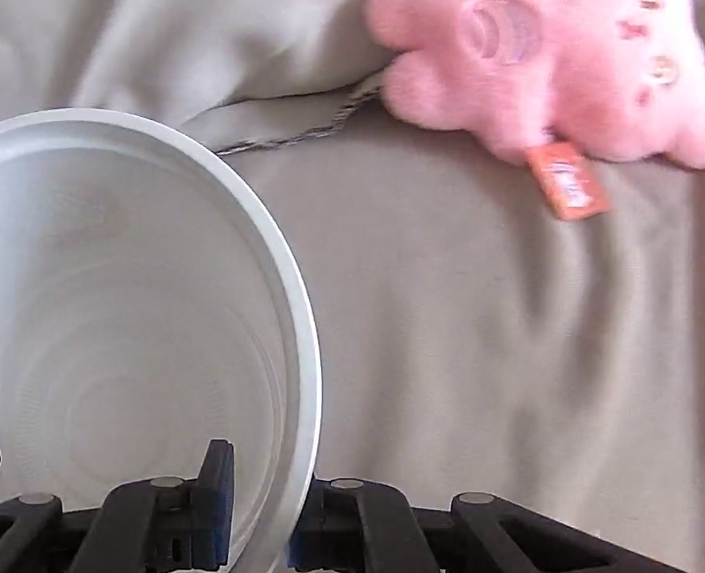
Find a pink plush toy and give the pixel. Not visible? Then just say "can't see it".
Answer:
(x=562, y=57)
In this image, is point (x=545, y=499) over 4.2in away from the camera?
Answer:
Yes.
